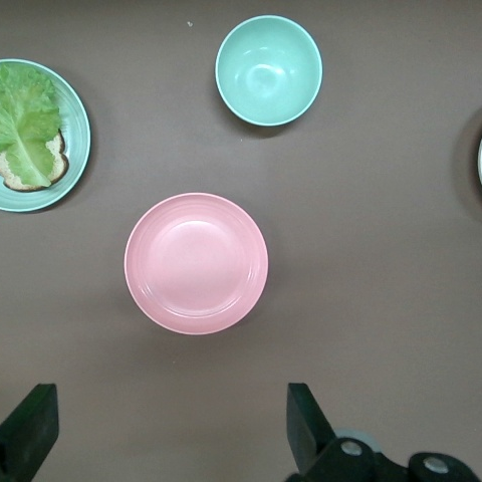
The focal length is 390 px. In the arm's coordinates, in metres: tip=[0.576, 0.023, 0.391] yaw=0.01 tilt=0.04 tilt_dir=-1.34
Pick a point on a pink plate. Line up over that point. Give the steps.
Pink plate: at (196, 263)
Going straight down, the gripper lands at: (188, 253)
Offset right in the picture ~ 0.011 m
Offset up in the picture ~ -0.014 m
Picture right, in the arm's axes = (cos(yaw), sin(yaw)) = (cos(0.01), sin(0.01)) = (1.000, 0.010)
Picture up, in the arm's axes = (-sin(yaw), cos(yaw)) = (-0.010, 1.000)
Move = offset right * picture right + offset up * picture up = 0.011 * (1.000, 0.010) + (-0.014) * (-0.010, 1.000) = (0.011, -0.014) m
Target = tip + move = (0.576, 0.023) + (0.011, -0.014) = (0.587, 0.009) m
Length of the move = sqrt(0.011**2 + (-0.014)**2) = 0.018 m
Lined up before moving (within 0.02 m)? 0.018 < 0.02, so yes
